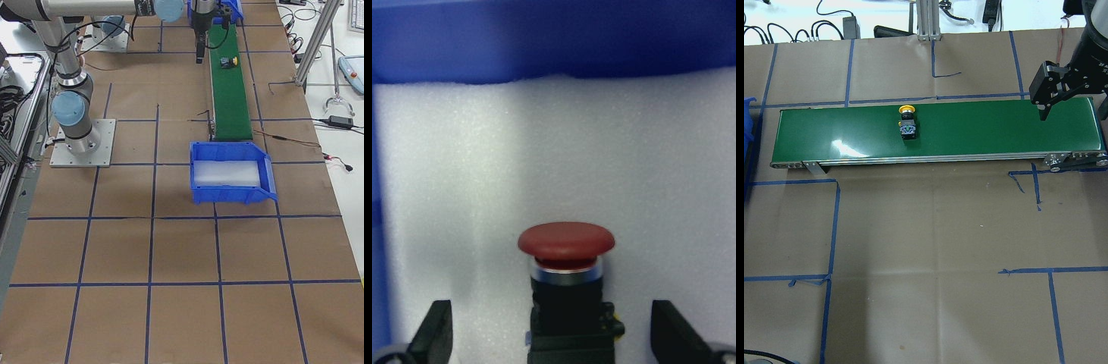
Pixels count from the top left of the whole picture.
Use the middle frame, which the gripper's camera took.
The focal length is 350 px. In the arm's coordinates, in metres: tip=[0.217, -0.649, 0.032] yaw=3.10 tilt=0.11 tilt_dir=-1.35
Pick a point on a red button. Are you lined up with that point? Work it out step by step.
Red button: at (565, 265)
Going straight down, the gripper lands at: (555, 309)
Error right in the picture ≈ 0.004 m
Error up in the picture ≈ 0.026 m
Picture right, in the arm's axes = (cos(yaw), sin(yaw)) = (cos(3.10), sin(3.10)) = (-0.999, 0.042)
Picture up, in the arm's axes = (-sin(yaw), cos(yaw)) = (-0.042, -0.999)
Move = error right × picture right + error up × picture up = 0.004 × (-0.999, 0.042) + 0.026 × (-0.042, -0.999) = (-0.005, -0.026) m
Goal = tip + move = (0.217, -0.649) + (-0.005, -0.026) = (0.212, -0.675) m
Length of the move = √((-0.005)² + (-0.026)²) = 0.026 m
Lined up (within 0.02 m)? 0.026 ≥ 0.02, so no
